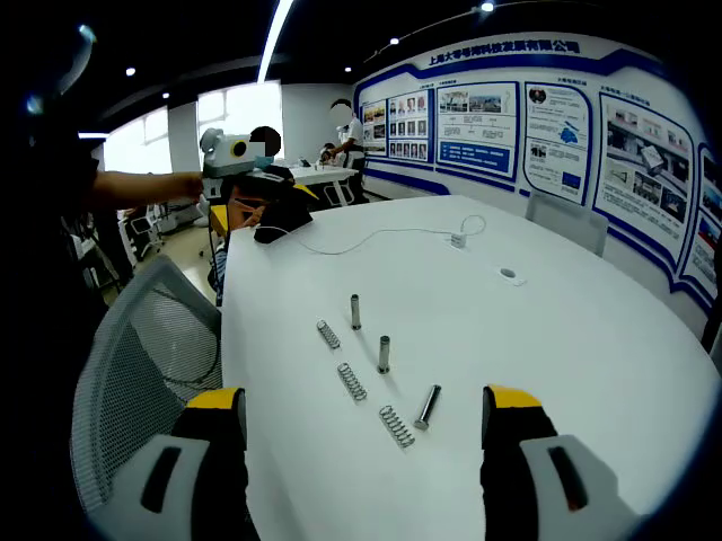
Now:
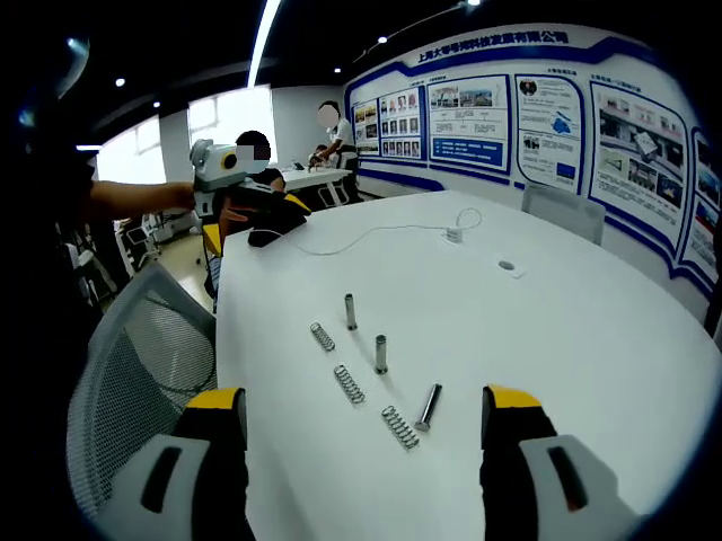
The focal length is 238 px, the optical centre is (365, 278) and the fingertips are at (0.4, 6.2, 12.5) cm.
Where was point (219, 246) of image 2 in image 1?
[226, 234]
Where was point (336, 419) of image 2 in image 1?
[338, 417]
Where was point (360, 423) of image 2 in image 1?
[361, 420]
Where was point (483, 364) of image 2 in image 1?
[482, 367]
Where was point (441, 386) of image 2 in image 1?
[440, 387]
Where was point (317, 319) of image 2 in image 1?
[323, 317]
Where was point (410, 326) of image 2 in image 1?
[412, 328]
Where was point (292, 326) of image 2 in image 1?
[298, 323]
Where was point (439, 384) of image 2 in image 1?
[438, 385]
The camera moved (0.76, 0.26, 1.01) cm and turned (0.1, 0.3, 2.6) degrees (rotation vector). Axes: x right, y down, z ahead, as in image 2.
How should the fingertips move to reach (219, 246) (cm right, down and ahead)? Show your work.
Match in image 1: (226, 234)
Lens distortion: too large to triangulate
Depth by eye ≈ 22.6 cm
Right of the camera ≈ -16.1 cm
Down from the camera ≈ -3.6 cm
Offset = (right, down, depth) - fingertips = (-16.1, -3.6, 22.6) - (0.4, 6.2, 12.5) = (-16.5, -9.8, 10.1) cm
If I closed now, would that point be between the fingertips? no
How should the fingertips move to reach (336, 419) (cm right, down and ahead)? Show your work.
Match in image 1: (338, 417)
Lens distortion: too large to triangulate
Depth by eye ≈ 22.4 cm
Right of the camera ≈ -3.1 cm
Down from the camera ≈ 15.3 cm
Offset = (right, down, depth) - fingertips = (-3.1, 15.3, 22.4) - (0.4, 6.2, 12.5) = (-3.5, 9.1, 9.9) cm
If I closed now, would that point be between the fingertips? no
